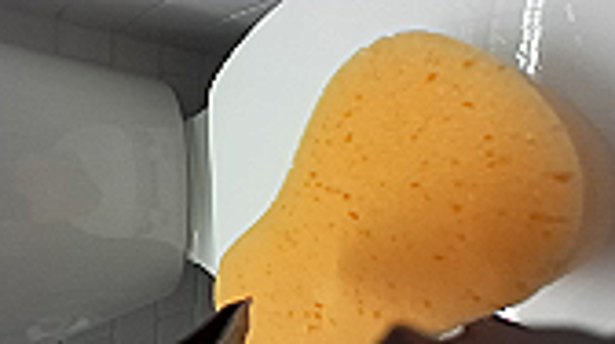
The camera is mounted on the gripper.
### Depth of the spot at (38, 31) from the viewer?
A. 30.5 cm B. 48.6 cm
B.

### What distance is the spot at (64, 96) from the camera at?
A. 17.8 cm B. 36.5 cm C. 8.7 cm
B.

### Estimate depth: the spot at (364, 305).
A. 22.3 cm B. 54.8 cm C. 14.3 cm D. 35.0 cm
C.

